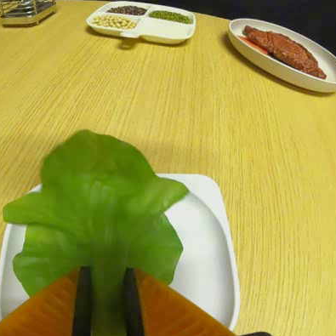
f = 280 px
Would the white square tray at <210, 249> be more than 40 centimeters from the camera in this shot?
No.

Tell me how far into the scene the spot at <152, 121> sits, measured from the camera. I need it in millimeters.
About 251 millimeters.

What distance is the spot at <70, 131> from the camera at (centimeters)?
About 22.8 centimeters.

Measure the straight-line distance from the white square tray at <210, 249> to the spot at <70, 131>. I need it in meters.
About 0.158 meters.

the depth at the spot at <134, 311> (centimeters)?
About 10.1 centimeters.

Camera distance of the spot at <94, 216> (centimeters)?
About 16.0 centimeters.

